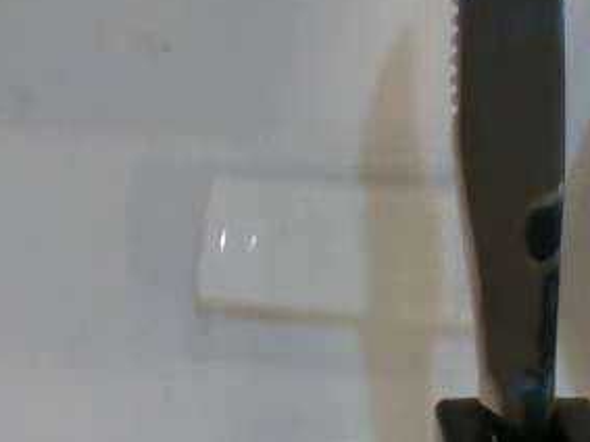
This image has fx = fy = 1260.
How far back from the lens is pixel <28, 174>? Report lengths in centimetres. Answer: about 34.2 centimetres
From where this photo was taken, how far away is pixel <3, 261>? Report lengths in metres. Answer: about 0.339 metres
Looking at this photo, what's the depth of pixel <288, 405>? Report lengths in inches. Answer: about 12.5 inches
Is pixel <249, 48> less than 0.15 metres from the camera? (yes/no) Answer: no
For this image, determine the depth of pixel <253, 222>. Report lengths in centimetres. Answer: about 31.0 centimetres
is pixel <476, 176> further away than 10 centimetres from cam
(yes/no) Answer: yes
